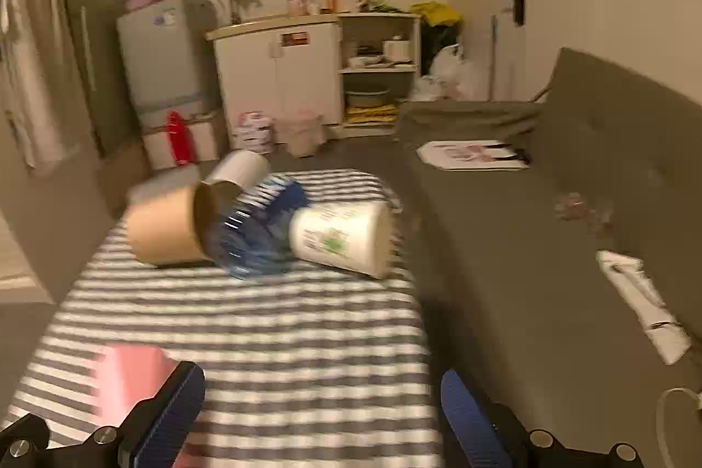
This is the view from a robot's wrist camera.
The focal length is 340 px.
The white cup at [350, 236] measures 5.8 cm across.
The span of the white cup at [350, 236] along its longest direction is 9.5 cm.
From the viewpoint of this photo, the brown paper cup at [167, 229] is 31.5 cm away.
